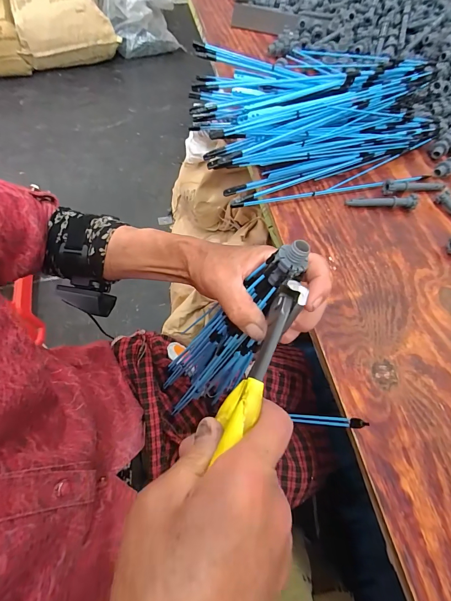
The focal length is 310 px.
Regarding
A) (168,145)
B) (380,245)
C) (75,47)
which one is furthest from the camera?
(75,47)

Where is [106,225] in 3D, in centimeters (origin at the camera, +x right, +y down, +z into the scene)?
(-13.2, -8.2, 34.1)

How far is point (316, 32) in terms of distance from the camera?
2.026 feet

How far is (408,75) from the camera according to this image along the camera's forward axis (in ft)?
1.446

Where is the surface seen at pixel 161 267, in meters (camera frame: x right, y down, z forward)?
(-0.067, -0.035, 0.323)

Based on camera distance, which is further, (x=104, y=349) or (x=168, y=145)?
(x=168, y=145)

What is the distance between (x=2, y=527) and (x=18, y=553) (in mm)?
18

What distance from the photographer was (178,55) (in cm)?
211.5

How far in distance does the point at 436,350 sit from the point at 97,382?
1.419 feet

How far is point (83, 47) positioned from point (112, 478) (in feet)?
7.855

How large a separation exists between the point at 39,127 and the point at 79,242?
1.827 metres

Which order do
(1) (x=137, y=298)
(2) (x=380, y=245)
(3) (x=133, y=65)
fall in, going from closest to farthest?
1. (2) (x=380, y=245)
2. (1) (x=137, y=298)
3. (3) (x=133, y=65)

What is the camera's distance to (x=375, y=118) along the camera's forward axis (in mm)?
447

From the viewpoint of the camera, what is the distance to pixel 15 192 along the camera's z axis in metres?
0.298

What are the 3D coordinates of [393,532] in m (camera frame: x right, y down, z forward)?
(0.153, 0.212, 0.282)

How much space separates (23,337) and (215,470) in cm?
20.4

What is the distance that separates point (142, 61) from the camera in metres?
2.053

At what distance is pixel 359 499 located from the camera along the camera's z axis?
2.629ft

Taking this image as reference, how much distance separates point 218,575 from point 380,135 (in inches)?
21.31

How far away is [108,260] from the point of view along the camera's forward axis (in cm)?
34.1

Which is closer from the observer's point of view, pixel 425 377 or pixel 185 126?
pixel 425 377

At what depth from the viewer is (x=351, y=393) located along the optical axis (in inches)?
12.96
